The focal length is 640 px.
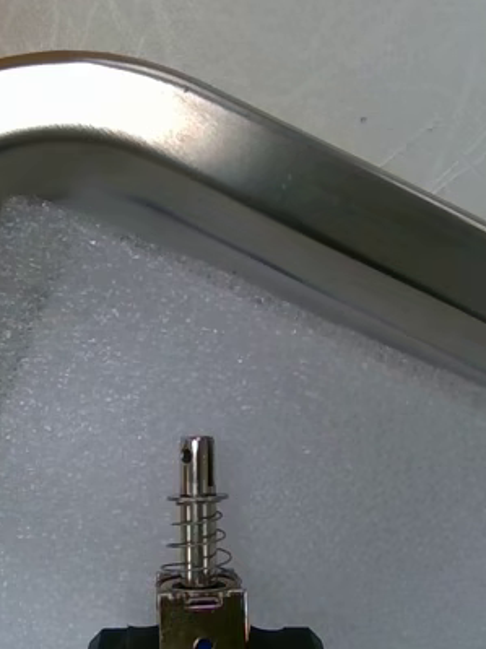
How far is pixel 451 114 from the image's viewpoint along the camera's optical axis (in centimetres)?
11.8

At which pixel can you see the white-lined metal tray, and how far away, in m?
(322, 191), 0.084 m

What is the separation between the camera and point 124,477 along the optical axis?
11.4cm

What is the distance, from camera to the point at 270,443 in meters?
0.116

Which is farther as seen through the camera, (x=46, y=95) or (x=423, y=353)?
(x=423, y=353)

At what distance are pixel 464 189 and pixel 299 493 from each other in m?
0.063

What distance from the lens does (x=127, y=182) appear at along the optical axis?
9.2cm

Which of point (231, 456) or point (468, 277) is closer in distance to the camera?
point (468, 277)

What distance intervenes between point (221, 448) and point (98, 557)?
1.20 inches

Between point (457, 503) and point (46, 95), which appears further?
point (457, 503)

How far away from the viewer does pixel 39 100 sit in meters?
0.081

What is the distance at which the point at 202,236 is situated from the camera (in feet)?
0.347

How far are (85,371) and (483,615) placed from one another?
0.089 metres

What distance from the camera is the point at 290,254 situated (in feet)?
0.306

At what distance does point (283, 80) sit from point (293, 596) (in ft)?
0.309

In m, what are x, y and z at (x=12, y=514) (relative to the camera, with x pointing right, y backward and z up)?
(-0.042, -0.112, -0.035)

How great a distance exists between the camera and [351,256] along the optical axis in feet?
0.282

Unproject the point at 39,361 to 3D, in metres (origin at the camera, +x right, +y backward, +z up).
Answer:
(-0.036, -0.111, -0.007)
